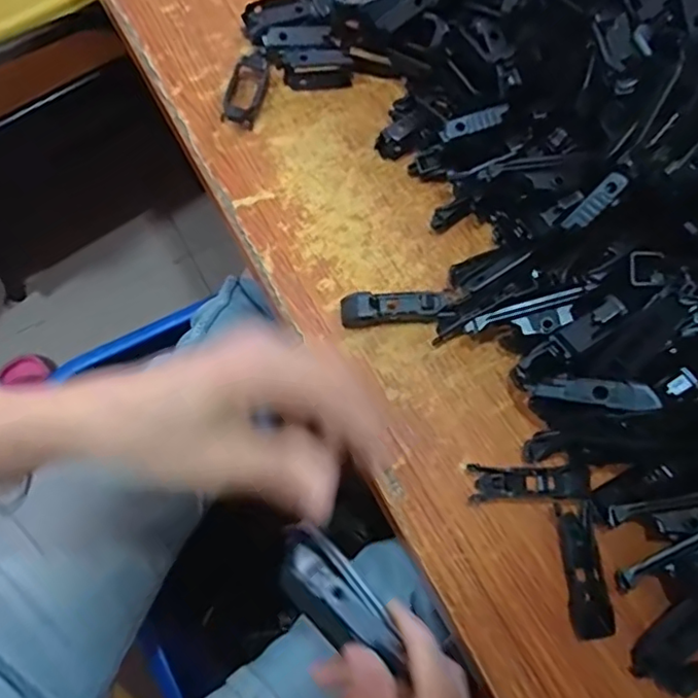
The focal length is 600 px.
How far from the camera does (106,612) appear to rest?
17.02 inches

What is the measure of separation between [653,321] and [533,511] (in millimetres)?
122

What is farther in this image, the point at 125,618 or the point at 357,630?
the point at 125,618

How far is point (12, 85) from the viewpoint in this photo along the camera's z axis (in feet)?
2.082

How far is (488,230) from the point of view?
0.385 m

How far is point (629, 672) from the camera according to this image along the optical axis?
318mm

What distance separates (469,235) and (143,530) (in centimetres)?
32.6

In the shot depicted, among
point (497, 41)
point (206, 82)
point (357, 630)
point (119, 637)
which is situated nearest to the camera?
point (357, 630)

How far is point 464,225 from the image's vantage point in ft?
1.268

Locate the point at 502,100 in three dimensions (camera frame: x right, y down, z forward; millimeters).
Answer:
(93, -150, 360)

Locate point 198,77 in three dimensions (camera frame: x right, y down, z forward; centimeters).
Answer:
(-10.1, -18.1, 39.8)

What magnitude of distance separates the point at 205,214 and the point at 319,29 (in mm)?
627

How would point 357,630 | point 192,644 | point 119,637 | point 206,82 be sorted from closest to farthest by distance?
point 357,630, point 206,82, point 119,637, point 192,644

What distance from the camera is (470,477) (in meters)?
0.339

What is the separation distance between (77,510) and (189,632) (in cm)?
33.7

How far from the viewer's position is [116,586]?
44.0cm

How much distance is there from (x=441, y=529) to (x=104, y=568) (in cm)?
25.9

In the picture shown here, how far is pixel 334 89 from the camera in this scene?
408 mm

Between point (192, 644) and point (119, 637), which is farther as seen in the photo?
point (192, 644)

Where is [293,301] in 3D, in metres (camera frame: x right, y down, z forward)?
(-0.033, -0.029, 0.363)

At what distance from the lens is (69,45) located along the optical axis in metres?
0.635

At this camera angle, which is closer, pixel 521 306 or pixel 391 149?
pixel 521 306

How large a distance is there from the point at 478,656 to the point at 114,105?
2.628ft
